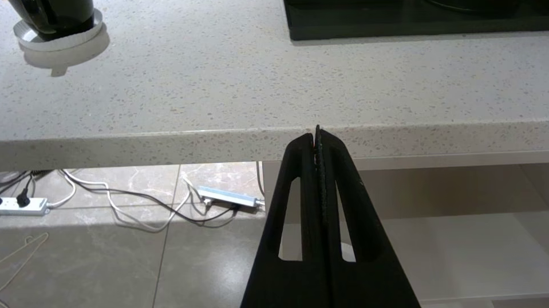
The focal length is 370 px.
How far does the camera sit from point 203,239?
1300 millimetres

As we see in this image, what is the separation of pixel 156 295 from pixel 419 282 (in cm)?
88.0

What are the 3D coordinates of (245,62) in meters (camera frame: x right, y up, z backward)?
(-0.031, 0.098, -0.394)

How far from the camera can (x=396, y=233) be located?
66.5 centimetres

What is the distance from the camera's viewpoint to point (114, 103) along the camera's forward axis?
347 millimetres

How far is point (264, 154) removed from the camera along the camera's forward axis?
1.060 feet

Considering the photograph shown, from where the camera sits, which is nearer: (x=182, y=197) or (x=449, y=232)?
(x=449, y=232)

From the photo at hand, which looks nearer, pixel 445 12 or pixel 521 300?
pixel 445 12

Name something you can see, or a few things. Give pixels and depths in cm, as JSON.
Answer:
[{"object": "pale coaster", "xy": [59, 38], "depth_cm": 41.7}]

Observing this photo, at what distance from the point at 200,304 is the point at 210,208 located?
1.137ft

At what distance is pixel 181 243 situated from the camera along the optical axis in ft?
4.236

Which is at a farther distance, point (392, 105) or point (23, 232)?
point (23, 232)

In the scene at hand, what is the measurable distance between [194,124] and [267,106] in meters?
0.067

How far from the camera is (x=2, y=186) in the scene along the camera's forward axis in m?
1.469

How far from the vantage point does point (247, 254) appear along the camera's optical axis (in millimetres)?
1258

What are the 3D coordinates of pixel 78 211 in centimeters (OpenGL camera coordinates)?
(-72.6, -21.5, -137.7)

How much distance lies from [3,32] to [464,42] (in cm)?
54.9

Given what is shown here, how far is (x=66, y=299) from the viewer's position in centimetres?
117.5
